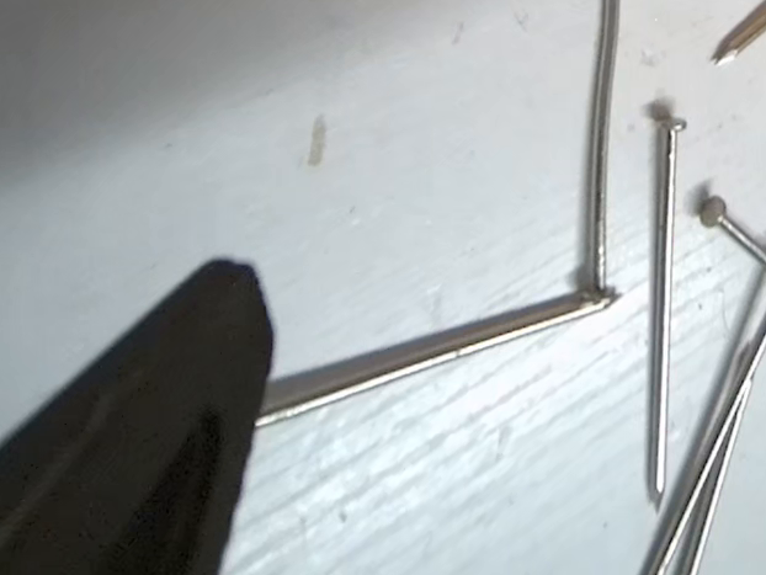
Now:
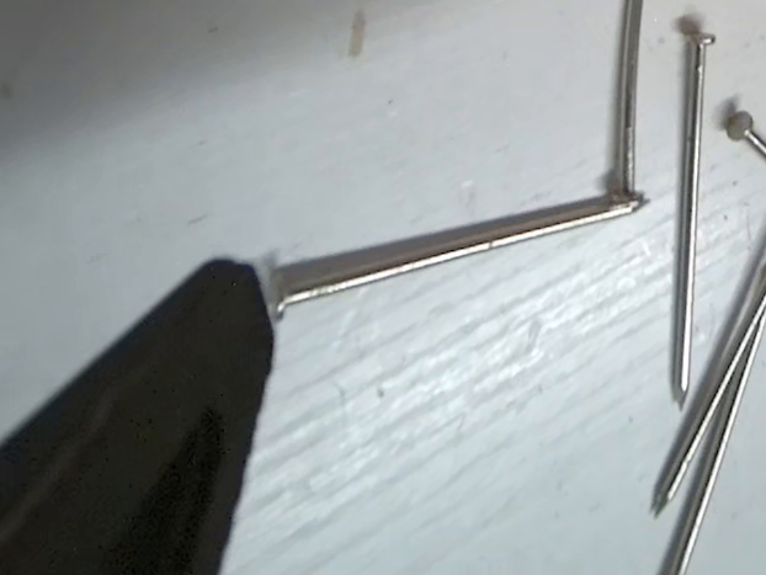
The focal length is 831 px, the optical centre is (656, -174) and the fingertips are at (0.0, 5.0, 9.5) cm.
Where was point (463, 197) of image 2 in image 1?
[429, 304]
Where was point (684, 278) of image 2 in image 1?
[658, 372]
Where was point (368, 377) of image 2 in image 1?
[330, 501]
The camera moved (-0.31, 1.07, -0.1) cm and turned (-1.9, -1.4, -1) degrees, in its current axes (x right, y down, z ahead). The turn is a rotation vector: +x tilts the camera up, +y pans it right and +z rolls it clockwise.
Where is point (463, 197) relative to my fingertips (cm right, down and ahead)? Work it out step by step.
In image 1: (429, 304)
Lens distortion: small, but non-square pixels can throw off triangulation
Depth by eye ≈ 16.0 cm
Right of the camera ≈ -3.7 cm
Down from the camera ≈ 6.7 cm
Offset = (right, down, depth) − fingertips = (-3.7, 6.7, 16.0) − (0.0, 5.0, 9.5) = (-3.7, 1.7, 6.5) cm
Would the fingertips close on that exact spot? no
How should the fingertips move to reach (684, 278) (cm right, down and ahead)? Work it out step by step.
In image 1: (658, 372)
Lens distortion: small, but non-square pixels can throw off triangulation
Depth by eye ≈ 18.3 cm
Right of the camera ≈ 0.6 cm
Down from the camera ≈ 9.3 cm
Offset = (right, down, depth) − fingertips = (0.6, 9.3, 18.3) − (0.0, 5.0, 9.5) = (0.6, 4.3, 8.8) cm
Would the fingertips close on that exact spot? no
